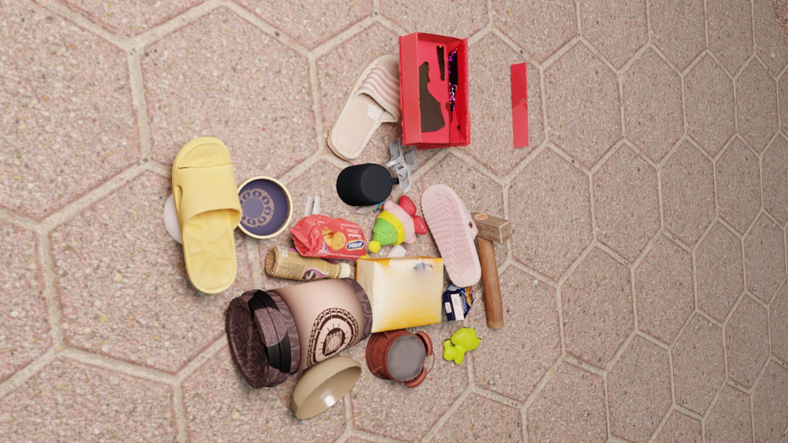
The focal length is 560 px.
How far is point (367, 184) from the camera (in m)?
1.107
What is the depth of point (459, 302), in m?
1.244
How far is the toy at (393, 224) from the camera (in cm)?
118.2
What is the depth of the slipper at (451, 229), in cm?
124.8
